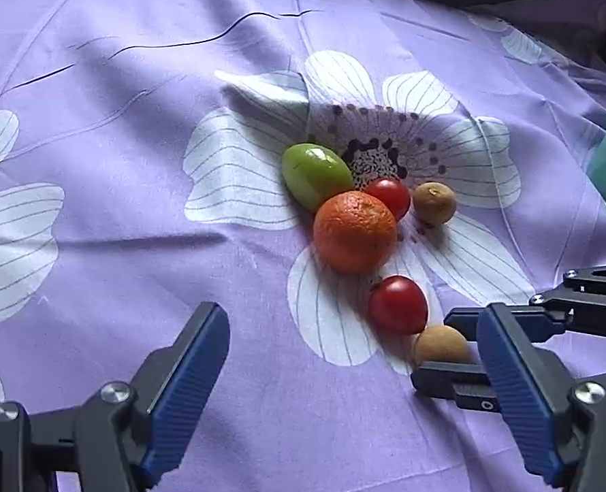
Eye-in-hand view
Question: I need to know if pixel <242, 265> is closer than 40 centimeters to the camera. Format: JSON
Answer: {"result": true}

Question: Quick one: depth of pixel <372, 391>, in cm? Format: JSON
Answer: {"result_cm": 16.8}

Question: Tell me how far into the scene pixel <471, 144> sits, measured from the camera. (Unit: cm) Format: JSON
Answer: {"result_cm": 26.7}

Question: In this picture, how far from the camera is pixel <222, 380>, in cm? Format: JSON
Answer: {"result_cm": 14.7}

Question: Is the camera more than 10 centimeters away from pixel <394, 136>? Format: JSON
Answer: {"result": true}

